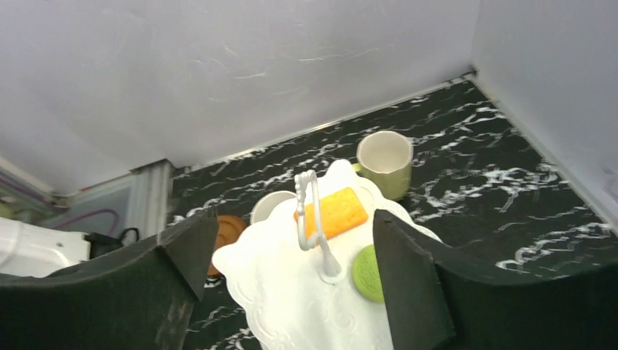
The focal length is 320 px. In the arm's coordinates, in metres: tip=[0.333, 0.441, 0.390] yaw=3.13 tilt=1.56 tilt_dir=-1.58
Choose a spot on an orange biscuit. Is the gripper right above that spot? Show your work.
Orange biscuit: at (344, 214)
Going straight down, the gripper lands at: (331, 295)
Offset right in the picture ≈ 0.016 m
Offset up in the picture ≈ 0.063 m
Picture right, in the arm's axes = (cos(yaw), sin(yaw)) = (cos(3.13), sin(3.13)) = (-1.000, 0.012)
Picture up, in the arm's axes = (-sin(yaw), cos(yaw)) = (-0.012, -1.000)
Move = offset right * picture right + offset up * picture up = 0.016 * (-1.000, 0.012) + 0.063 * (-0.012, -1.000) = (-0.017, -0.063) m
Target = tip + move = (0.333, 0.441) + (-0.017, -0.063) = (0.316, 0.378) m
Distance to move = sqrt((-0.017)^2 + (-0.063)^2) = 0.065 m
Lined up (within 0.02 m)? 0.065 >= 0.02, so no
